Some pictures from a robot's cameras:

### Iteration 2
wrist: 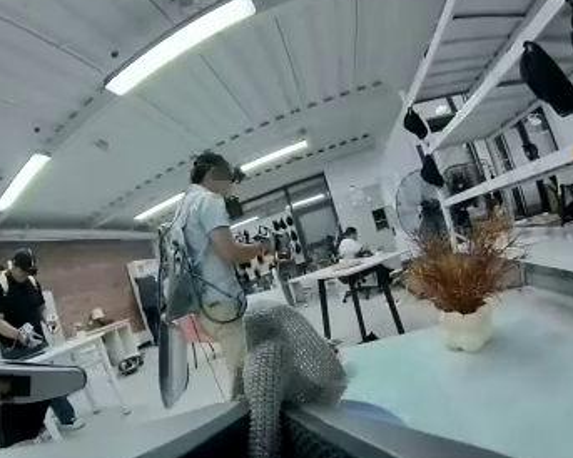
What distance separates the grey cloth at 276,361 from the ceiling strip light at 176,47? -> 7.2 feet

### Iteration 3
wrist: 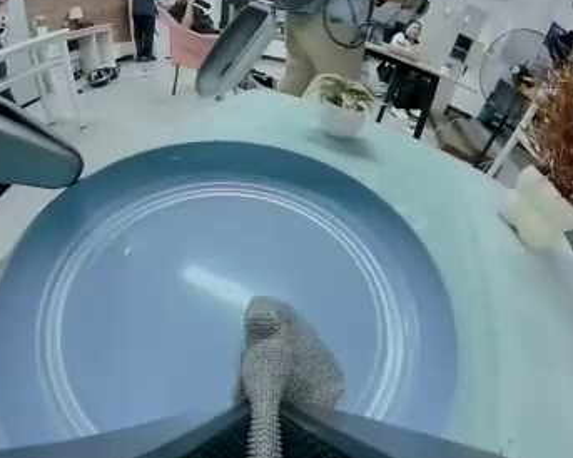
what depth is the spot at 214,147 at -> 0.6 feet
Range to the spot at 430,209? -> 0.9 feet
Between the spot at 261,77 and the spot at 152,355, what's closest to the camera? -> The spot at 152,355
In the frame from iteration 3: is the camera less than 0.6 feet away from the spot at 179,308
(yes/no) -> Yes

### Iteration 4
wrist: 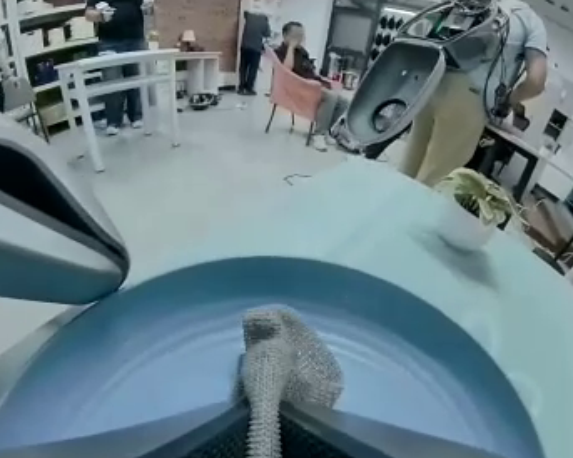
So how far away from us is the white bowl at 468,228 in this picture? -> 0.7 feet
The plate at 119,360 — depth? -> 0.3 feet
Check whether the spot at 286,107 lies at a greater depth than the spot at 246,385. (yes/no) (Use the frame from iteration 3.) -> Yes
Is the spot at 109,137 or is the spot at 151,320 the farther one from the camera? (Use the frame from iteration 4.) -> The spot at 109,137
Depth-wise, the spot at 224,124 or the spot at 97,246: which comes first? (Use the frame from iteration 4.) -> The spot at 97,246
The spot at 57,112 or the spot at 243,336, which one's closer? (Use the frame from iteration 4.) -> The spot at 243,336
